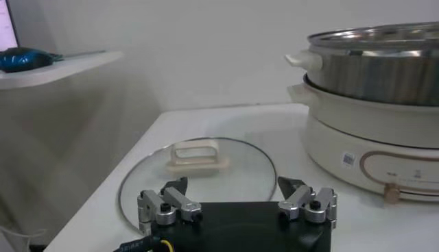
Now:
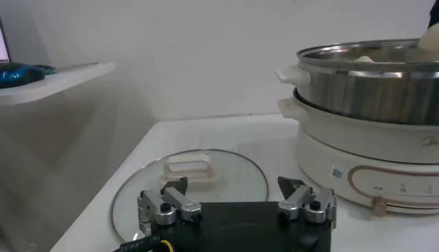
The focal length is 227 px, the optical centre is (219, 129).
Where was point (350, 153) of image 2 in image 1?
[362, 139]
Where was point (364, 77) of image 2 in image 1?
[379, 57]
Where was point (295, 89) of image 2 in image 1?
[306, 75]
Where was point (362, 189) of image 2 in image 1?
[374, 175]
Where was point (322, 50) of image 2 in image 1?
[333, 35]
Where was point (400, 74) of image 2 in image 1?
[418, 53]
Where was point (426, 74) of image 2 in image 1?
out of view
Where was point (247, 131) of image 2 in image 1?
[254, 120]
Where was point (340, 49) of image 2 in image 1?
[353, 34]
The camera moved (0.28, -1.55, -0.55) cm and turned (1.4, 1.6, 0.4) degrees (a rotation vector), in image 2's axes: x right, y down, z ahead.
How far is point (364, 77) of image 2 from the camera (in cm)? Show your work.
Match in image 1: (379, 57)
Lens distortion: small
With the camera's turn undone = (379, 57) rotated by (-1.4, -1.6, -0.4) degrees = (368, 63)
Parallax in y = 63 - 77 = -14 px
Pixels from centre = 63 - 129 = -66 px
Depth = (focal length * move down - pixels from centre * move ahead) / parallax = (227 * (-1.55) - (-66) * (-0.55)) / (-14) = (-351.85 - 36.3) / (-14) = -388.15 / (-14) = 27.7 cm
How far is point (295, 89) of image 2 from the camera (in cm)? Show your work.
Match in image 1: (306, 75)
Lens distortion: small
With the camera's turn undone = (306, 75) rotated by (-1.4, -1.6, -0.4) degrees = (298, 81)
Parallax in y = 81 - 89 = -8 px, too small to triangulate
Depth ~ 42.2 cm
